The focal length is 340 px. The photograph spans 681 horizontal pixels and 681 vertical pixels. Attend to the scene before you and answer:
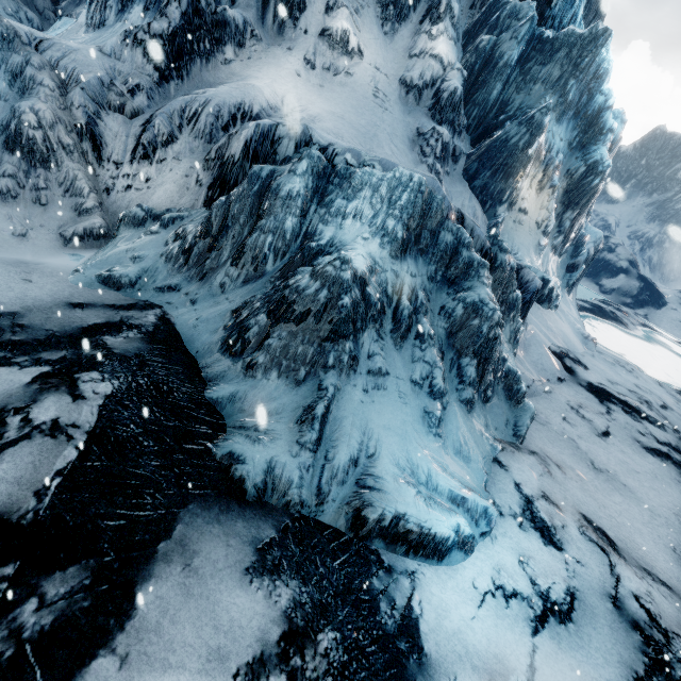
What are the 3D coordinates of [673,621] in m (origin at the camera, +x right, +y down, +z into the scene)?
(6.47, 5.48, 6.62)

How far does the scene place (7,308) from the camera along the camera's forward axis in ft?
23.3

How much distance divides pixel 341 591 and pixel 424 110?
2112 centimetres

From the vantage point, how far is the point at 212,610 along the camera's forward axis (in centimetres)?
411

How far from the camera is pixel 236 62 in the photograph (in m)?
14.6

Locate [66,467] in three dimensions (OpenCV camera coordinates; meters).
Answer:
(-3.50, 1.62, 4.34)

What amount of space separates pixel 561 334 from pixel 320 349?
16.6 m

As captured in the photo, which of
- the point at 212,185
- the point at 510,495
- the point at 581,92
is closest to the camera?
the point at 510,495

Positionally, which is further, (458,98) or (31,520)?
(458,98)

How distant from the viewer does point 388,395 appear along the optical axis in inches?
305

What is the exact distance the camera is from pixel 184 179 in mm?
10852

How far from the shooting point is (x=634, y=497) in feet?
32.4

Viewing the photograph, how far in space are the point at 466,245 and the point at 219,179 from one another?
24.2 ft

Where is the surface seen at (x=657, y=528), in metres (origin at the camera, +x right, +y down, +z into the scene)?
(8.48, 5.03, 9.12)

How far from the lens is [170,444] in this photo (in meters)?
5.41

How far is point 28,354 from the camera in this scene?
582 cm

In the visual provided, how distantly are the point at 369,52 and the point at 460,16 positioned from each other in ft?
29.0

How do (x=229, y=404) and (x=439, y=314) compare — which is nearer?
(x=229, y=404)

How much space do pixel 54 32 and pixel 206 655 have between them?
31.1 m

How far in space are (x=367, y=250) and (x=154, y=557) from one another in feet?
23.9

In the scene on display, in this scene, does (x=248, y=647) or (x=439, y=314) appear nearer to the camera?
(x=248, y=647)

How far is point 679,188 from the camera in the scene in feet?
249

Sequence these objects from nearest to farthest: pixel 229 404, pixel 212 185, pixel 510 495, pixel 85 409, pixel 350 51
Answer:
pixel 85 409, pixel 229 404, pixel 510 495, pixel 212 185, pixel 350 51
